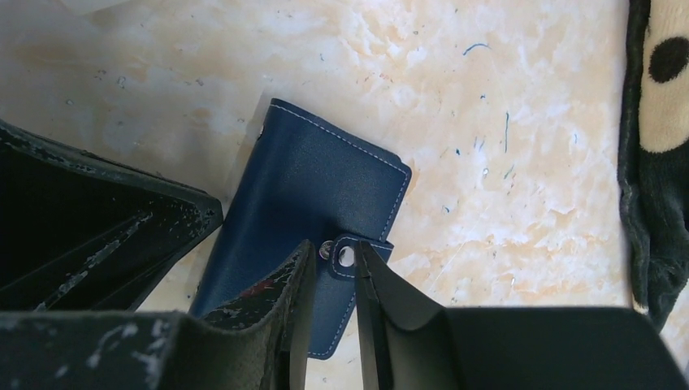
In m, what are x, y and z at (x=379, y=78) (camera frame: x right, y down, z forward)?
(0.017, -0.060, 0.177)

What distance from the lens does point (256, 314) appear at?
0.07 metres

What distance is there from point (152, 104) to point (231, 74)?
3.4 cm

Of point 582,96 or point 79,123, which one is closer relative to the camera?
point 79,123

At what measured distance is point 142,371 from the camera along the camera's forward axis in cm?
3.1

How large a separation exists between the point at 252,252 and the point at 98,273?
0.06 metres

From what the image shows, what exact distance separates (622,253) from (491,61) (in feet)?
0.70

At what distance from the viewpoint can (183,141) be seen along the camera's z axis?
0.483ft

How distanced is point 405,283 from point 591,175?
23.3 cm

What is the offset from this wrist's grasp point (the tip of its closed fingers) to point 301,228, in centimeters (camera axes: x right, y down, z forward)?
(-1.6, -0.6, 1.1)

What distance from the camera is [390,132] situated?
0.608 feet

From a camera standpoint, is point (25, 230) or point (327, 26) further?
point (327, 26)

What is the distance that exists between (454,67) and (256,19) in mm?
108

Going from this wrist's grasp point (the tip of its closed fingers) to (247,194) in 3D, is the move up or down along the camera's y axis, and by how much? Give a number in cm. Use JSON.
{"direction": "up", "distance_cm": 2.2}

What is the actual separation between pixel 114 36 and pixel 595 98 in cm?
28.8

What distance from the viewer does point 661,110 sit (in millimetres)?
231

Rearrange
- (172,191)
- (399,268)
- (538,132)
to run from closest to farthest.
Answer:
(172,191) → (399,268) → (538,132)

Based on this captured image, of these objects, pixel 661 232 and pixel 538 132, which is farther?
pixel 661 232

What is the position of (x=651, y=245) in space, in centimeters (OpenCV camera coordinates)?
(24.7, 3.9, 28.0)

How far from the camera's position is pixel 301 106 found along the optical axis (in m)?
0.16

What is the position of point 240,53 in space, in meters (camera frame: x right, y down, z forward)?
(-0.045, -0.062, 0.150)

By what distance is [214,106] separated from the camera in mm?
150

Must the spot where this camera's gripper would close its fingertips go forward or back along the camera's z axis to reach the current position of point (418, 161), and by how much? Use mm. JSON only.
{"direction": "forward", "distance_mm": 46}

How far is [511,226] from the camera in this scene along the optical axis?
0.766ft

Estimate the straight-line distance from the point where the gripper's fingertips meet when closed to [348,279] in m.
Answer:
0.03

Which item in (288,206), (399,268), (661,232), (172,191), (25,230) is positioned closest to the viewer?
(25,230)

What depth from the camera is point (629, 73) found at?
250mm
